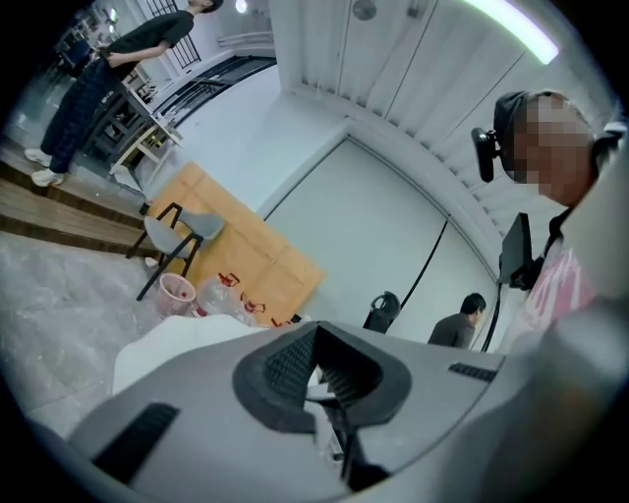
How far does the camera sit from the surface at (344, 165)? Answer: Somewhere near 1.481 metres.
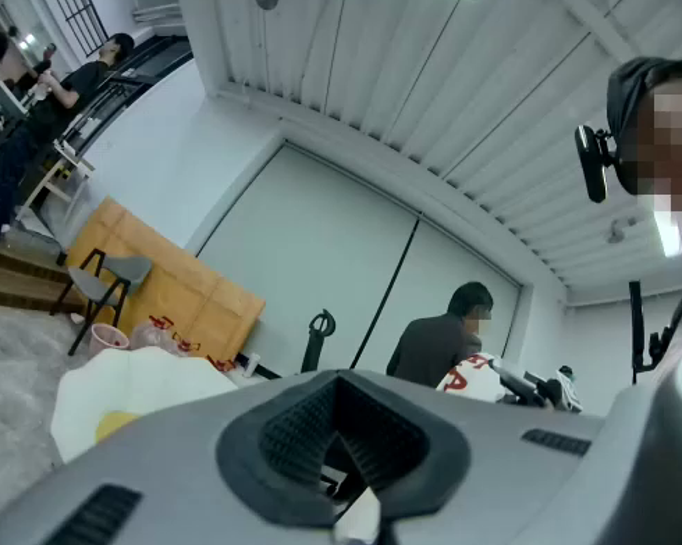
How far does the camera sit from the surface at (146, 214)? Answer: Somewhere near 1.312 metres.
